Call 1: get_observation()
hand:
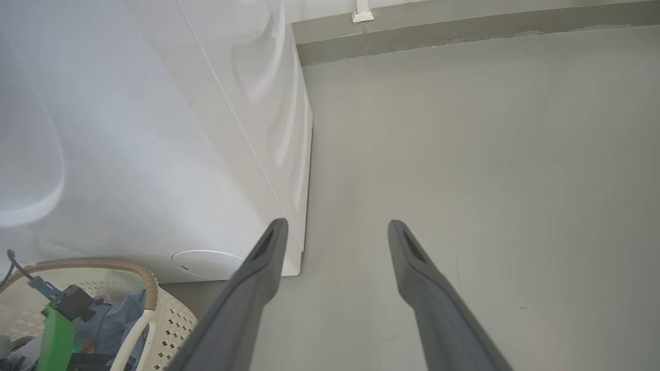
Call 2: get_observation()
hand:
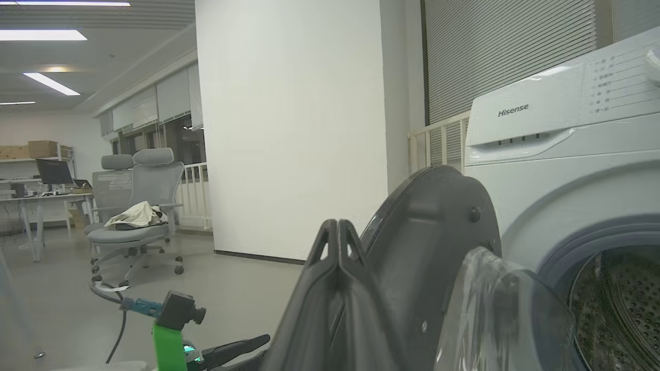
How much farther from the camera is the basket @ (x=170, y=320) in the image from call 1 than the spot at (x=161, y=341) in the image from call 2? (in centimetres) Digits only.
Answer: 4.0
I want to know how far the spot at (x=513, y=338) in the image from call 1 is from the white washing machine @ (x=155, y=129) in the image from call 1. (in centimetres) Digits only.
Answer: 43.2
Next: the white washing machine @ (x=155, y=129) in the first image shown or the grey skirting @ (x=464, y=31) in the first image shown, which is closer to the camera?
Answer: white washing machine
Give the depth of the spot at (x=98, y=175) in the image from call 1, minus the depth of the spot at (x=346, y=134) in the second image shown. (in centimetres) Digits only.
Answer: -148.1
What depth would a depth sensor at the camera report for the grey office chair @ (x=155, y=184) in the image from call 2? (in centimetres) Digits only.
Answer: 216.8
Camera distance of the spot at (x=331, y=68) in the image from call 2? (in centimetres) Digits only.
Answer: 167.9
